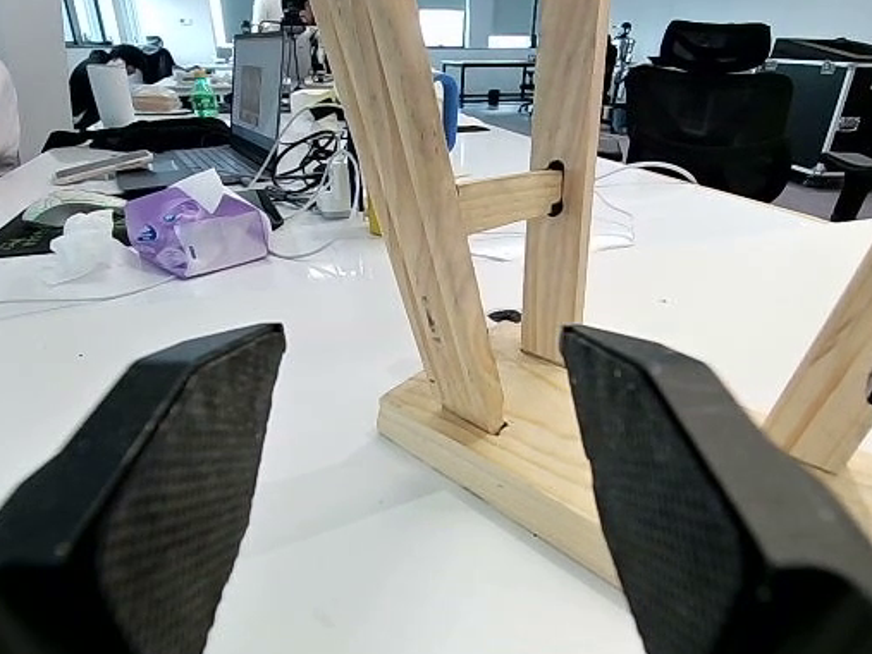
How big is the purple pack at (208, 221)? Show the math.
Actual span ≈ 14.0 cm
Endpoints: (130, 243), (258, 208)
Apparent span = √((258 − 130)² + (243 − 208)²) = 133 px
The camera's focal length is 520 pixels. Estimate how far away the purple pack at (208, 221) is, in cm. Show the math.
Distance from the camera = focal length × actual span / apparent span = 520 × 14.0 / 133 = 54.7 cm
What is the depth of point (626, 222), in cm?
68.8
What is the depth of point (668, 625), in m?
0.064
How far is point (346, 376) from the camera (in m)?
0.362
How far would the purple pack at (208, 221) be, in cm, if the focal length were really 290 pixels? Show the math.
Distance from the camera = focal length × actual span / apparent span = 290 × 14.0 / 133 = 30.5 cm
